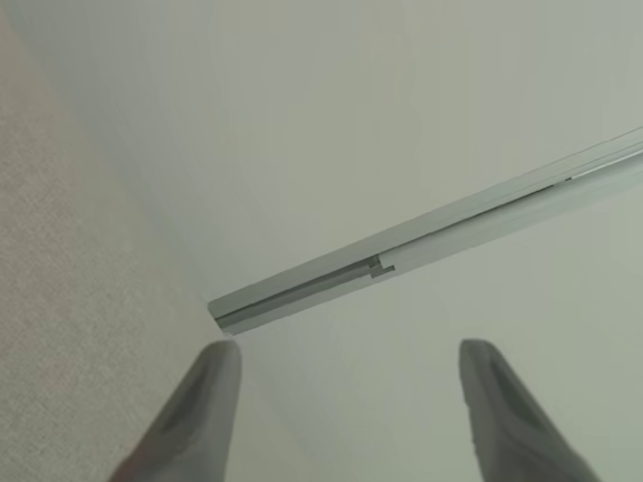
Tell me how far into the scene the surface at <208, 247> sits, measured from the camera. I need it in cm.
About 69.9 cm from the camera.
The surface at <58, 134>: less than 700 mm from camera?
yes
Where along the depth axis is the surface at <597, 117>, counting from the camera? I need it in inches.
About 26.2 in from the camera.
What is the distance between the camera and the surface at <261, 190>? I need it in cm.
Roughly 67.5 cm.
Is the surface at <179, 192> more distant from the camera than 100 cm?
no
